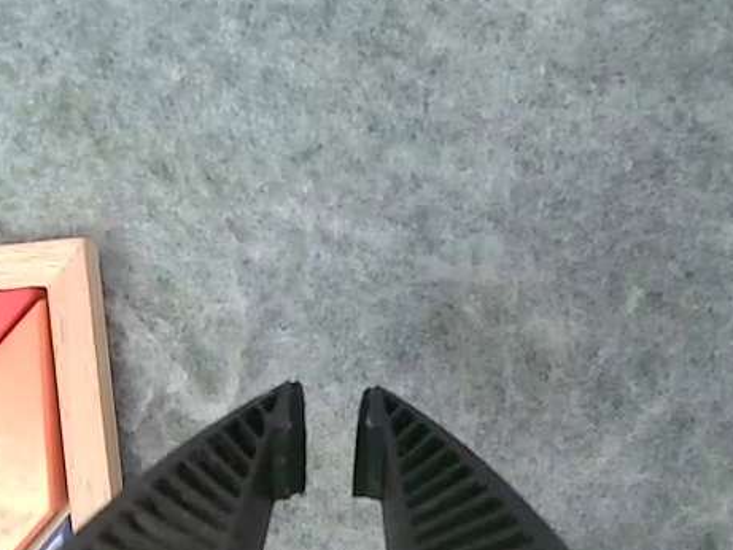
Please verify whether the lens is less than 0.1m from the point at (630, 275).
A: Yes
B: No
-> B
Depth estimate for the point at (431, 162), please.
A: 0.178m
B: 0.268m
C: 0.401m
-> A
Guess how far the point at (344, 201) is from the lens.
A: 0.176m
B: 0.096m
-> A
